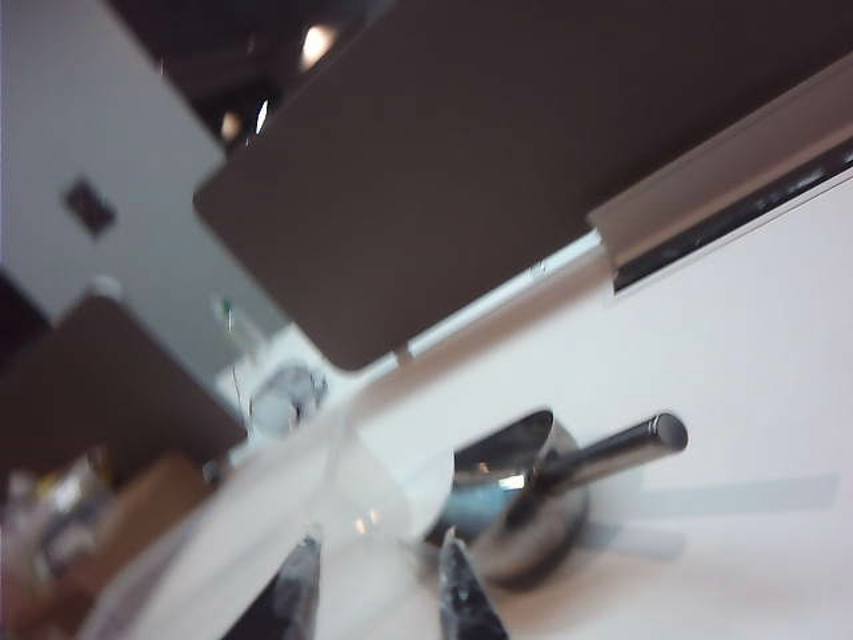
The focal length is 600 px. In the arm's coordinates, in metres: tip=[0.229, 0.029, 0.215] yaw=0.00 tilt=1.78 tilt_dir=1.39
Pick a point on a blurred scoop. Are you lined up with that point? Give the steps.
Blurred scoop: at (535, 512)
Spot straight below the gripper: below the picture
Offset right in the picture ≈ -0.043 m
Offset up in the picture ≈ 0.221 m
Picture right, in the arm's axes = (cos(yaw), sin(yaw)) = (cos(0.00), sin(0.00)) = (1.000, 0.000)
Picture up, in the arm's axes = (-sin(yaw), cos(yaw)) = (0.000, 1.000)
Move = offset right × picture right + offset up × picture up = -0.043 × (1.000, 0.000) + 0.221 × (0.000, 1.000) = (-0.043, 0.221) m
New position = tip + move = (0.229, 0.029) + (-0.043, 0.221) = (0.186, 0.250) m
Distance to move = √((-0.043)² + 0.221²) = 0.225 m
Lined up (within 0.02 m)? 0.225 ≥ 0.02, so no
